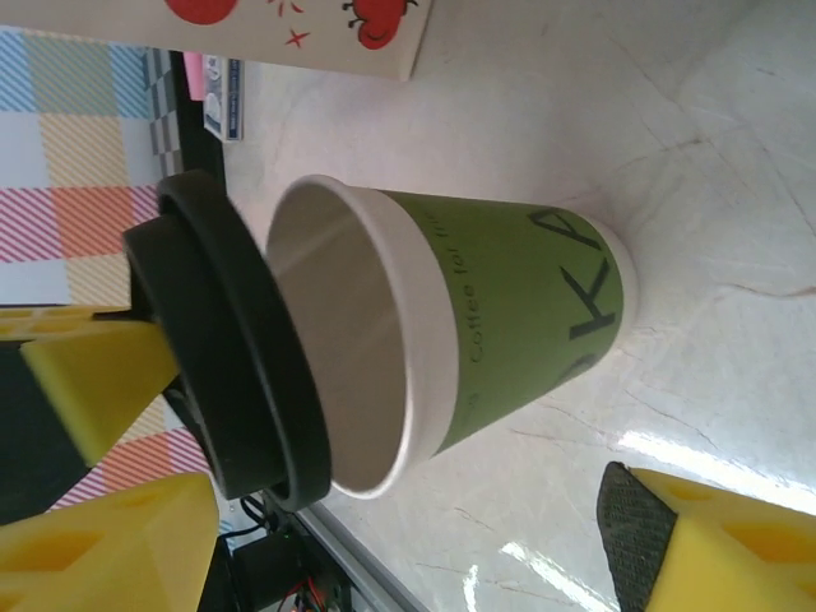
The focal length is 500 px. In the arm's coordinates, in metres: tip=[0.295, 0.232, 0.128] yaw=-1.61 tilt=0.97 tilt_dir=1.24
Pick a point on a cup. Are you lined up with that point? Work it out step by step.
Cup: pixel (523, 306)
Where the gripper would land, going straight down: (710, 366)
Offset right in the image ≈ -0.019 m
Offset up in the image ≈ 0.025 m
Image right, in the arm's axes = (cos(yaw), sin(yaw)) = (cos(-1.61), sin(-1.61)) = (-0.039, -0.999)
Image up, in the arm's axes = (-sin(yaw), cos(yaw)) = (0.999, -0.039)
Move = offset right × image right + offset up × image up = -0.019 × (-0.039, -0.999) + 0.025 × (0.999, -0.039) = (0.026, 0.018) m
Goal = tip + move = (0.295, 0.232) + (0.026, 0.018) = (0.321, 0.250) m
Length of the move = √(0.026² + 0.018²) = 0.032 m
Lined up (within 0.02 m)? 0.032 ≥ 0.02, so no
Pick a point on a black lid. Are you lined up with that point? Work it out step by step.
Black lid: pixel (230, 344)
Where the gripper would land, going straight down: (710, 366)
Offset right in the image ≈ -0.027 m
Offset up in the image ≈ 0.027 m
Image right, in the arm's axes = (cos(yaw), sin(yaw)) = (cos(-1.61), sin(-1.61)) = (-0.039, -0.999)
Image up, in the arm's axes = (-sin(yaw), cos(yaw)) = (0.999, -0.039)
Move = offset right × image right + offset up × image up = -0.027 × (-0.039, -0.999) + 0.027 × (0.999, -0.039) = (0.028, 0.026) m
Goal = tip + move = (0.295, 0.232) + (0.028, 0.026) = (0.323, 0.258) m
Length of the move = √(0.028² + 0.026²) = 0.038 m
Lined up (within 0.02 m)? 0.038 ≥ 0.02, so no
